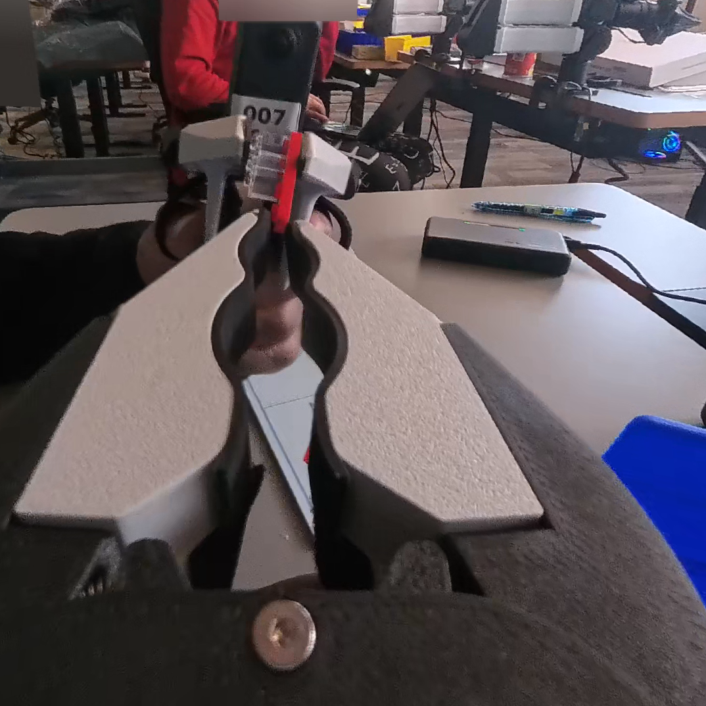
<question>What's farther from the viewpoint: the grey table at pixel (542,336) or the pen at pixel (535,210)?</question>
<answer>the pen</answer>
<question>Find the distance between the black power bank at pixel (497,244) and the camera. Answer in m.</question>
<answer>0.497 metres</answer>
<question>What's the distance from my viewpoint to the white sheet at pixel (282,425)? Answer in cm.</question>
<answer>32.2 centimetres</answer>
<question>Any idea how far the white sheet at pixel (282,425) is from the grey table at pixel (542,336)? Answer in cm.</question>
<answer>21.6 centimetres</answer>
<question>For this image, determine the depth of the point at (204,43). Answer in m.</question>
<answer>1.169 metres</answer>
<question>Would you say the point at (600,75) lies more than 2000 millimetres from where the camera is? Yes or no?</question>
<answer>no</answer>
